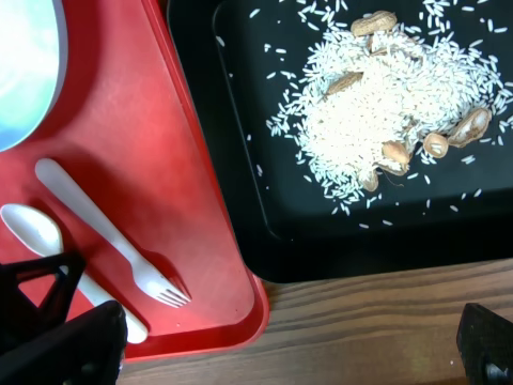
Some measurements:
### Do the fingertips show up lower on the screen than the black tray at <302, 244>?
yes

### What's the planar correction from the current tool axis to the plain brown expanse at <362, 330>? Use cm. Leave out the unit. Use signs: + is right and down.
(5.8, 15.2)

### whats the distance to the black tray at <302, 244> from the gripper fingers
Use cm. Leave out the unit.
16.3

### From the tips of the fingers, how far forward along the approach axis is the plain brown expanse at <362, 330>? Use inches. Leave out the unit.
5.6

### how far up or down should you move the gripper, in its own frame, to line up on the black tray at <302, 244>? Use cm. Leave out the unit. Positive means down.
7.1

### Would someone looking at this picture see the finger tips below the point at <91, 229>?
yes

